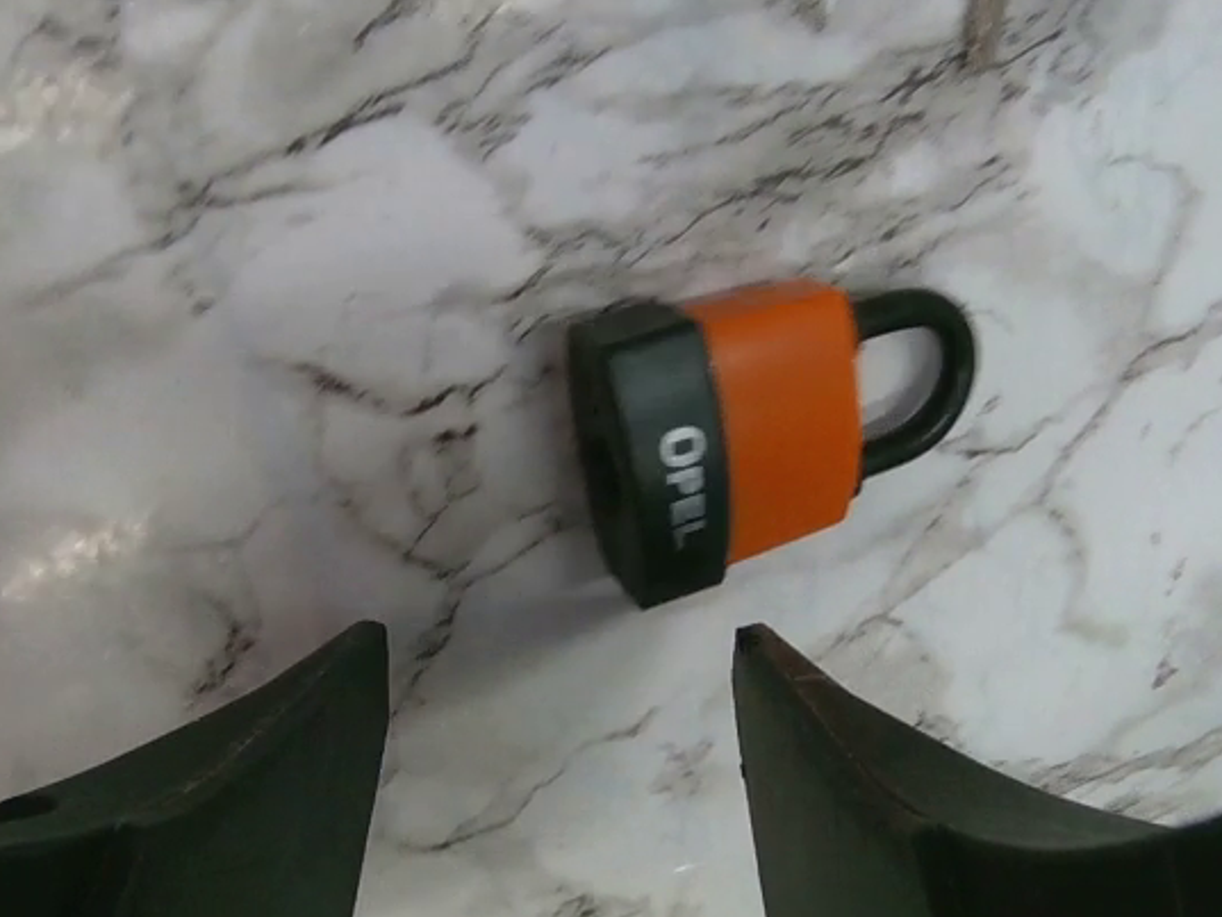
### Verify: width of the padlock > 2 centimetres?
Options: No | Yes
Yes

